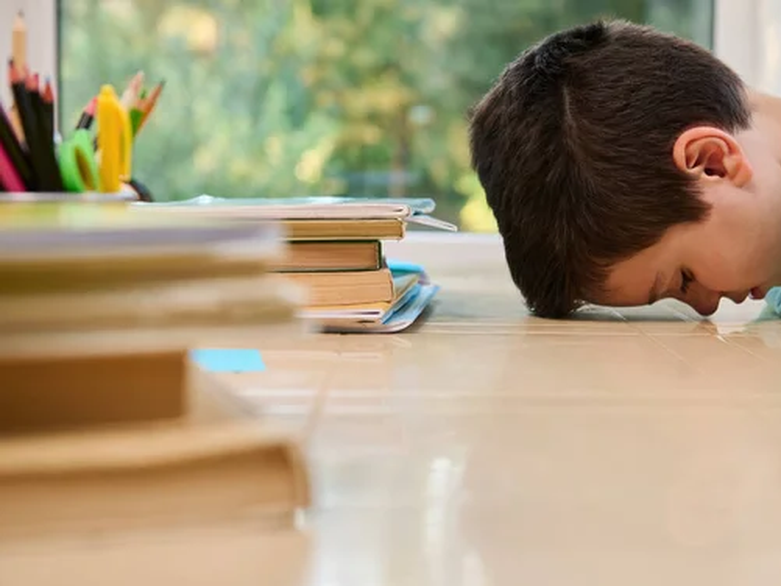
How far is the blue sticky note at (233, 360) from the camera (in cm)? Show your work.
Edge pixels: (193, 360), (263, 360)
Physical size across the line of sight ≈ 3.7 cm
Size in the image = 263 - 193 = 70 px
Focal length ≈ 1980 px
Distance = focal length × physical size / size in the image = 1980 × 3.7 / 70 = 104.7 cm
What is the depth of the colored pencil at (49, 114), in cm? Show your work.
Edge pixels: (48, 77), (48, 139)
Physical size across the line of sight ≈ 3.4 cm
Size in the image = 139 - 77 = 62 px
Distance = focal length × physical size / size in the image = 1980 × 3.4 / 62 = 108.6 cm
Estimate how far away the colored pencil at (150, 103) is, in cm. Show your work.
Edge pixels: (165, 81), (133, 130)
Physical size across the line of sight ≈ 4.0 cm
Size in the image = √((165 - 133)² + (130 - 81)²) = 59 px
Distance = focal length × physical size / size in the image = 1980 × 4.0 / 59 = 134.2 cm
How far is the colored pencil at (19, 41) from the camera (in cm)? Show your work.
Edge pixels: (20, 9), (20, 70)
Physical size across the line of sight ≈ 3.4 cm
Size in the image = 70 - 9 = 61 px
Distance = focal length × physical size / size in the image = 1980 × 3.4 / 61 = 110.4 cm
